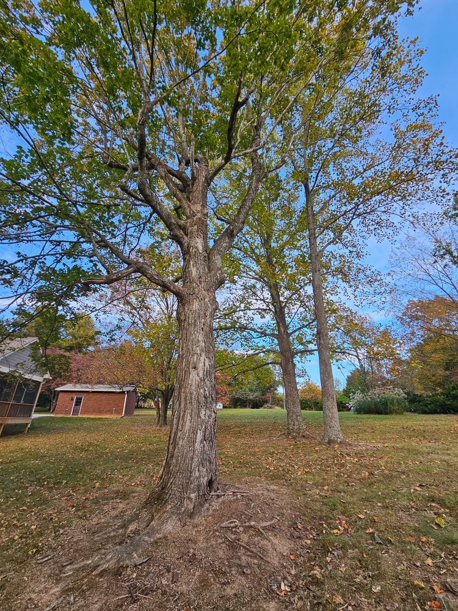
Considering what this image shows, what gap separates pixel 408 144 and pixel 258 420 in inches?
639

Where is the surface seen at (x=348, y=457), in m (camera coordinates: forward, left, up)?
(6.34, -2.82, -3.56)

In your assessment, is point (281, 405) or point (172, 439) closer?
point (172, 439)

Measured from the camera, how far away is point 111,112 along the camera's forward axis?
188 inches

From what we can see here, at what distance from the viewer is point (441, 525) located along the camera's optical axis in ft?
10.5

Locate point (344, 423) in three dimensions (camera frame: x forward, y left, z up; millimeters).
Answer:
(13656, -5819, -5943)

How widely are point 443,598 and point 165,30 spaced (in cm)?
934

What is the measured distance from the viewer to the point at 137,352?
35.6 ft

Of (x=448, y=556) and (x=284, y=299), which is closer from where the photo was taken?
(x=448, y=556)

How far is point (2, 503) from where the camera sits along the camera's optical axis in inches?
178

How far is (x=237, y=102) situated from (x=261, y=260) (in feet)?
23.0

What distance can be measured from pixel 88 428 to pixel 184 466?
55.4ft

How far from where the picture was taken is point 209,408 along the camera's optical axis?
3.73m

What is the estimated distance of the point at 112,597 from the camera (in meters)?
2.29

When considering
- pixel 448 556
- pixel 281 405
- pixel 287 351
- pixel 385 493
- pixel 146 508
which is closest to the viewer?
pixel 448 556

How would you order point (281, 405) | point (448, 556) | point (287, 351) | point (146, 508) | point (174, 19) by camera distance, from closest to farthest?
point (448, 556), point (146, 508), point (174, 19), point (287, 351), point (281, 405)

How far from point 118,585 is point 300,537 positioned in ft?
6.47

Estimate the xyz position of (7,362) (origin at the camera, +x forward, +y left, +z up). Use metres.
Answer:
(13.63, 11.17, -2.88)

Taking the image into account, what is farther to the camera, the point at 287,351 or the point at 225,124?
the point at 287,351

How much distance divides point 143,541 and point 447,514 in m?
3.72

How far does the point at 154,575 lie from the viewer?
252cm

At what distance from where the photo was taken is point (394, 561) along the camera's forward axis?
8.80 ft

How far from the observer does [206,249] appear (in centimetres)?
482
